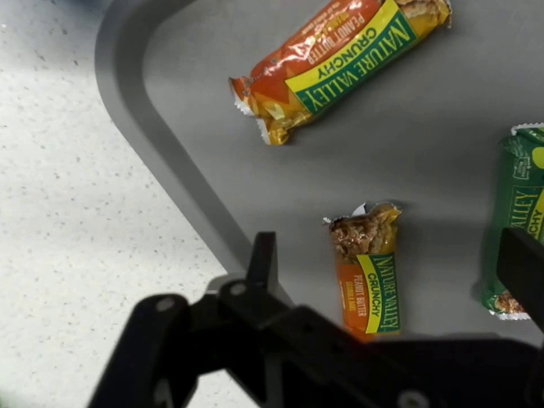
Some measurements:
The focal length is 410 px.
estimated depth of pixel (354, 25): 20 centimetres
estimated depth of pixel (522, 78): 23 centimetres
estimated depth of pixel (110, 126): 27 centimetres
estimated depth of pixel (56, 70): 25 centimetres
